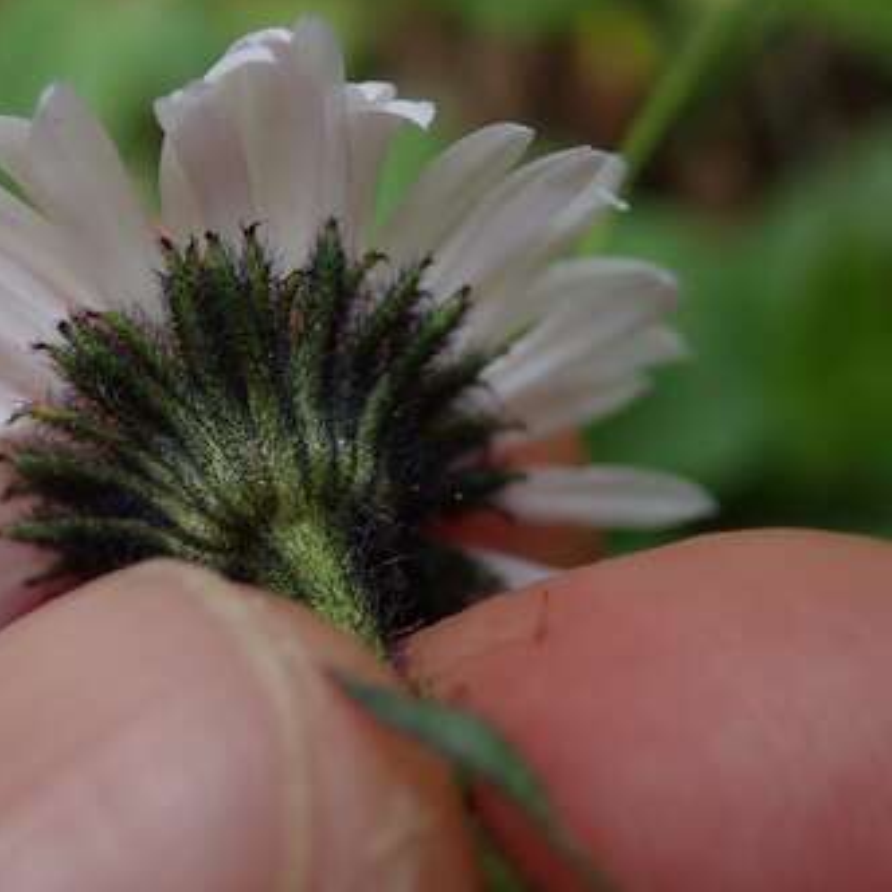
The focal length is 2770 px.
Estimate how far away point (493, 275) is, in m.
0.097
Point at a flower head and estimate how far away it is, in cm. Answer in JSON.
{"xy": [227, 358], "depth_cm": 9.2}
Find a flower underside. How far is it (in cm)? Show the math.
Pixel: (270, 436)
Edge pixels: (22, 415), (517, 474)
Span in pixels = √((517 − 22)² + (474 − 415)²) = 499 px
Actual span ≈ 1.7 cm
Depth = focal length × actual span / span in pixels = 2770 × 1.7 / 499 = 9.4 cm
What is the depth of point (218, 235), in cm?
9.4
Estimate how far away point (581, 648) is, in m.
0.086
